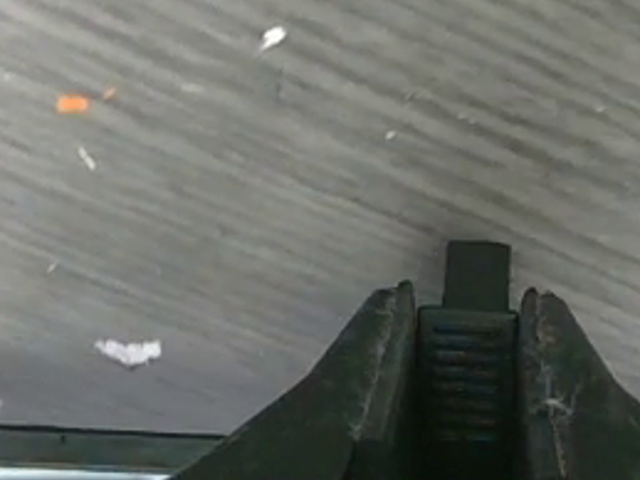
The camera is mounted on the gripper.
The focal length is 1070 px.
In the depth comparison of the surface at (544, 243) and the surface at (315, 473), the closer one is the surface at (315, 473).
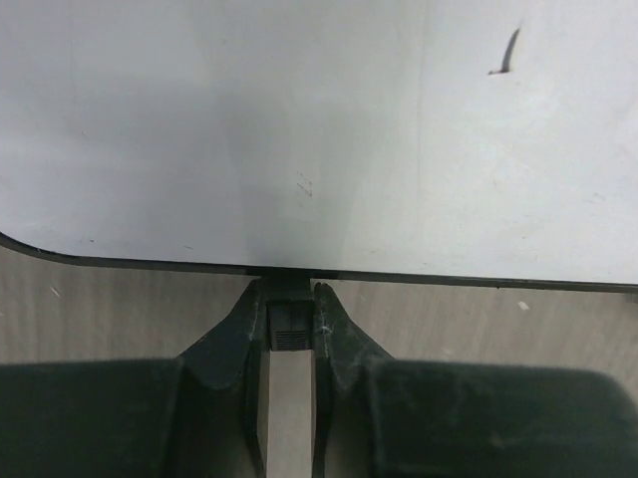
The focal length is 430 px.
In the depth comparison of the surface at (427, 356) and the surface at (324, 140), the closer one is the surface at (324, 140).
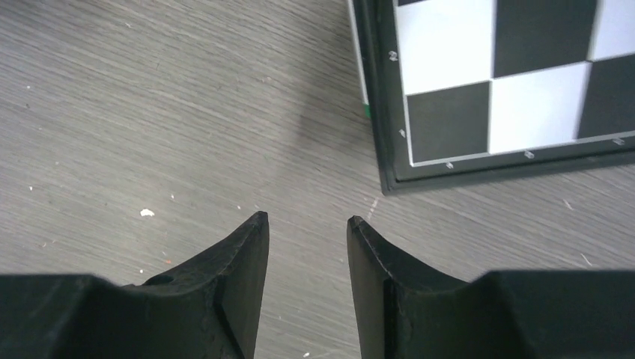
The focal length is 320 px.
In the depth comparison of the surface at (168, 83) and the surface at (314, 237), the closer one is the surface at (168, 83).
